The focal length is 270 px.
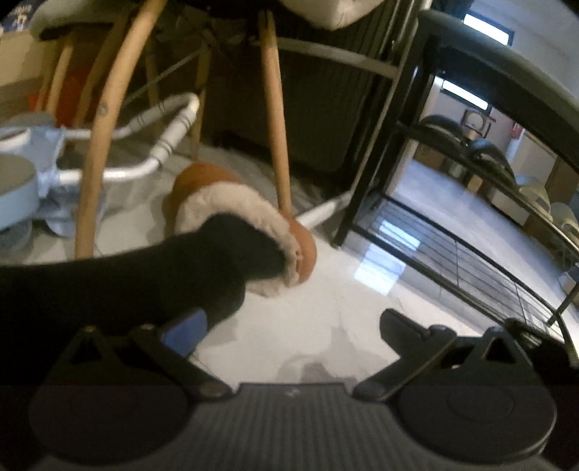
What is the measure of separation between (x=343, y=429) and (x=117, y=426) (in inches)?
1.91

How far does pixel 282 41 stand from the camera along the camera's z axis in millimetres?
519

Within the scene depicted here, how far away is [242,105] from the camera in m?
0.687

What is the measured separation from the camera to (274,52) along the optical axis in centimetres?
32.7

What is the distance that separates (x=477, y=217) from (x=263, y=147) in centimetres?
138.0

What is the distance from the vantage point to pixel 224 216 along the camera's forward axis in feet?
1.025

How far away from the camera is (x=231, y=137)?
789 mm

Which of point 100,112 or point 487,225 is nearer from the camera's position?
point 100,112

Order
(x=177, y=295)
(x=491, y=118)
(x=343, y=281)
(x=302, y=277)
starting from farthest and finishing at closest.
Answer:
(x=491, y=118), (x=343, y=281), (x=302, y=277), (x=177, y=295)

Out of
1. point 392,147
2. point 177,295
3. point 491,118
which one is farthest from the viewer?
point 491,118

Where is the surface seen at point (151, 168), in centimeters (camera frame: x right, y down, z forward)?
(-17.7, -9.8, 29.5)

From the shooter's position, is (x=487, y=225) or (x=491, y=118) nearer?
(x=487, y=225)

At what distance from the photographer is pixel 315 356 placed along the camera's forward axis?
295 millimetres

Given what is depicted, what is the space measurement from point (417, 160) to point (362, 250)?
2.440 metres

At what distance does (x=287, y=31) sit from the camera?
510 millimetres

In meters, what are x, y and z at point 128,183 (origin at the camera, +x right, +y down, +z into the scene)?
(-0.340, -0.131, 0.475)

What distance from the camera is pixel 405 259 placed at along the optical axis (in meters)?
0.446

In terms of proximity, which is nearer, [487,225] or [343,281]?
[343,281]

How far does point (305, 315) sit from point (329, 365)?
7.8 cm

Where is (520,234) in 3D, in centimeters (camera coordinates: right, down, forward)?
(196.3, -10.5, 167.6)

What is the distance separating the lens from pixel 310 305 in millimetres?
363

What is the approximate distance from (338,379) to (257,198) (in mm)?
238

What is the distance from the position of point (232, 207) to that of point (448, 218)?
3.489 ft
